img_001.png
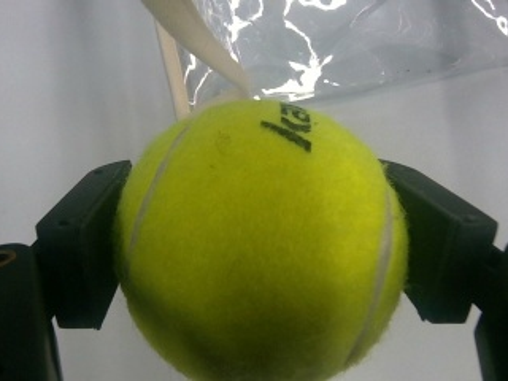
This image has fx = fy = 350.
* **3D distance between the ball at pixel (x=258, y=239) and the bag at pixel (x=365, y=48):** 22.2 centimeters.
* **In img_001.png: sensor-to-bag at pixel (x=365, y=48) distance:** 24.3 centimeters.
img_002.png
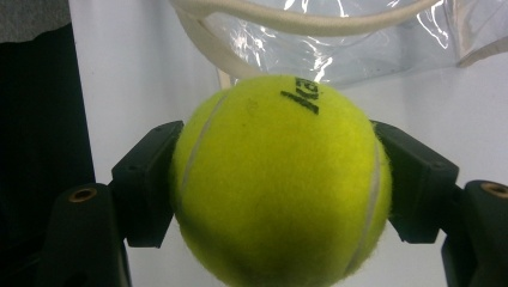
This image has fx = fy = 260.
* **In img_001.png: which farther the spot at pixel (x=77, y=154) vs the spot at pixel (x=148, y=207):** The spot at pixel (x=77, y=154).
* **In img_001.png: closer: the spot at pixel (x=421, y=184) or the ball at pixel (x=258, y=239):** The ball at pixel (x=258, y=239).
